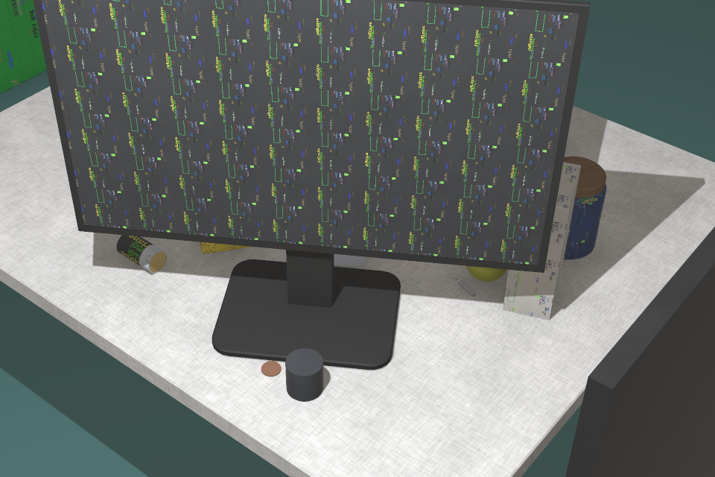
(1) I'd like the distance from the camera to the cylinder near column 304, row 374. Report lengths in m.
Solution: 1.22 m.
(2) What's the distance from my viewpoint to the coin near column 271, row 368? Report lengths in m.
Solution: 1.28 m.
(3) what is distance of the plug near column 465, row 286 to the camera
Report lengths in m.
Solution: 1.39 m.
